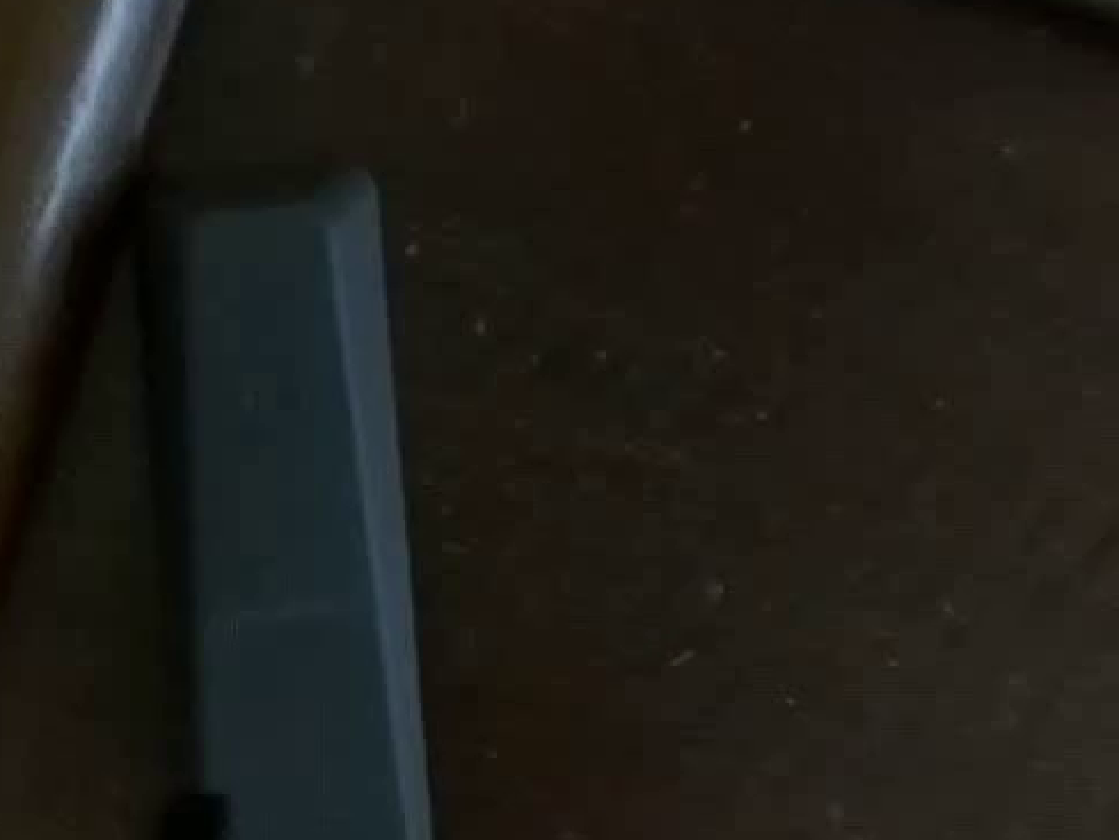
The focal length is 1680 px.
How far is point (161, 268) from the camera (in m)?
0.296
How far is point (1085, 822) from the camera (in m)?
0.325
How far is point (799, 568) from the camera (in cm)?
32.3
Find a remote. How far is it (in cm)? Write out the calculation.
Location: (310, 605)
Opposite edges: (191, 670), (414, 652)
Apparent size = √((414 − 191)² + (670 − 652)²) = 224 px
Physical size ≈ 4.0 cm
Distance from the camera = focal length × physical size / apparent size = 1680 × 4.0 / 224 = 30.0 cm
